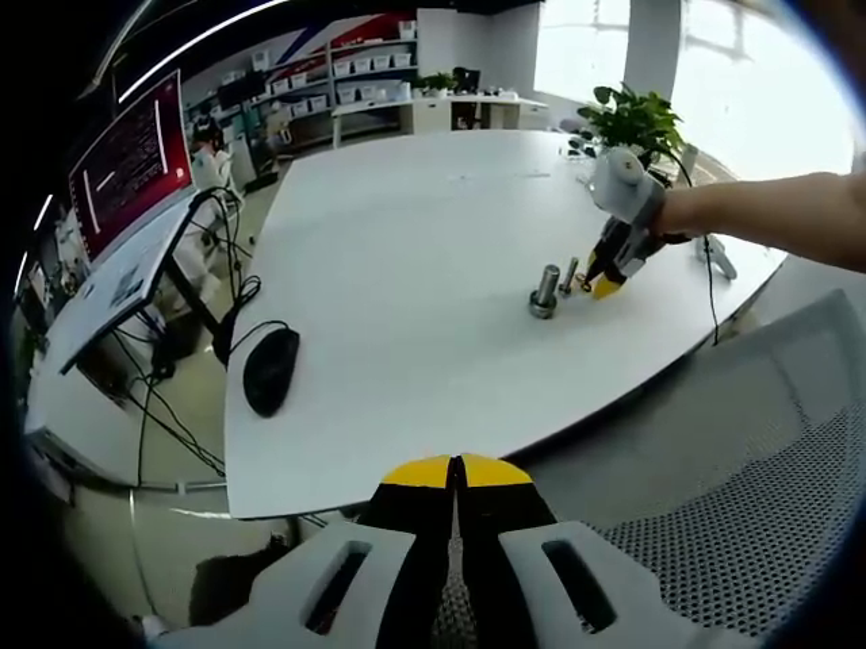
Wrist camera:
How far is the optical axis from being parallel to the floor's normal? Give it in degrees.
40
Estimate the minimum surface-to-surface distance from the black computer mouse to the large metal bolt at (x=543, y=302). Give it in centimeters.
28.8
